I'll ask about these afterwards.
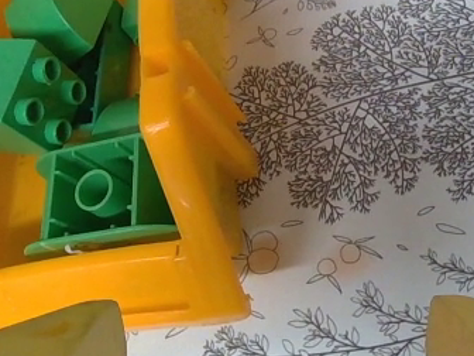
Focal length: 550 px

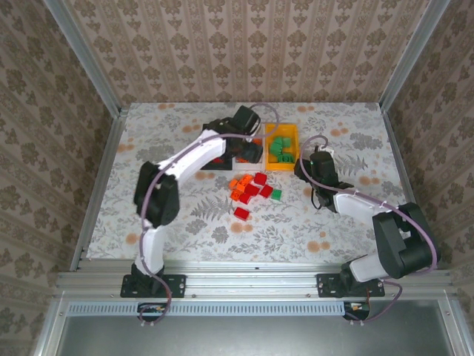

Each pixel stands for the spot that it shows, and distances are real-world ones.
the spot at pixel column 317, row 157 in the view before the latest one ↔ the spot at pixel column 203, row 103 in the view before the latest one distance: 0.068 meters
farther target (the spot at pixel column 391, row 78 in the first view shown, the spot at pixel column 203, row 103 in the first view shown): the spot at pixel column 391, row 78 in the first view shown
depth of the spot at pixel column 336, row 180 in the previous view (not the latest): 0.196 meters
